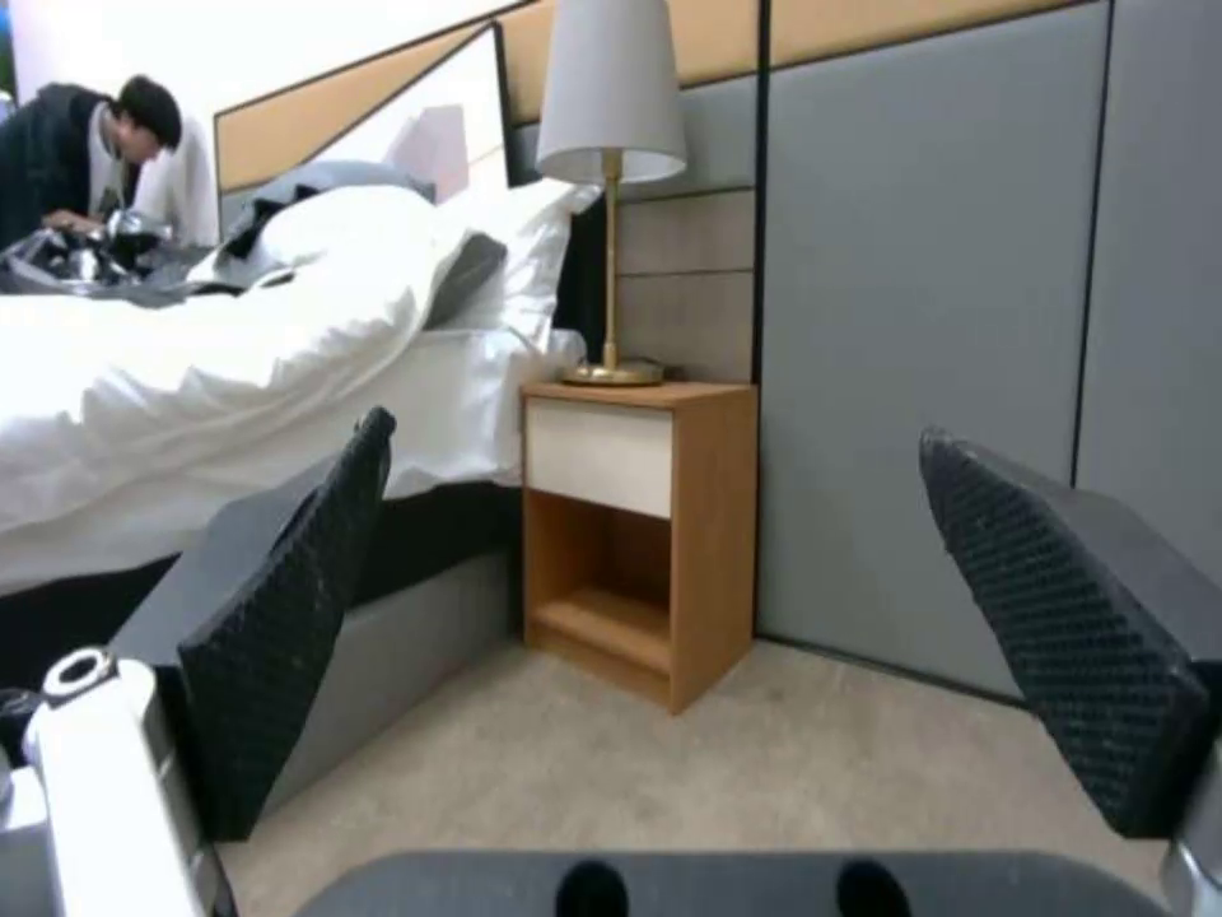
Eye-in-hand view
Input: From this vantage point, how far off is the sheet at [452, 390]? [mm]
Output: 1094 mm
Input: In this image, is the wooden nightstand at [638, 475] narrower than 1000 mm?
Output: yes
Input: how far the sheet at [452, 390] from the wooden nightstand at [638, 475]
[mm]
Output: 344 mm
